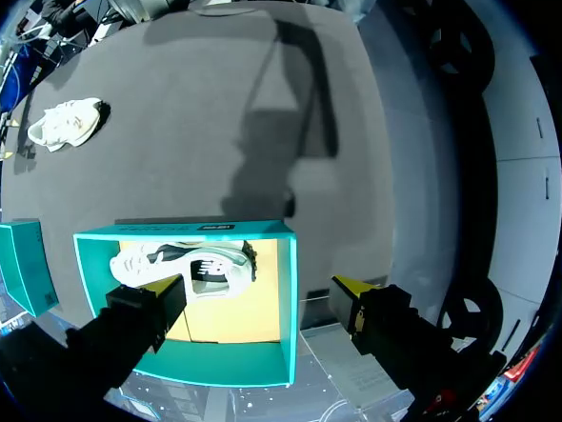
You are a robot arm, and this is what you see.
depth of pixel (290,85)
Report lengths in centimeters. Somewhere near 37.1 cm.
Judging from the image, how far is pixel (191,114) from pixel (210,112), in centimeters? The distance is about 4.1 cm.
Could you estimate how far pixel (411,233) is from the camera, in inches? I'd say 31.8 in.
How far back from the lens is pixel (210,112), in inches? I'd say 13.9 in.
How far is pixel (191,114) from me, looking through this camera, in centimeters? Maybe 34.8 cm.
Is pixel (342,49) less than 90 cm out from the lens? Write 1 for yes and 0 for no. 1
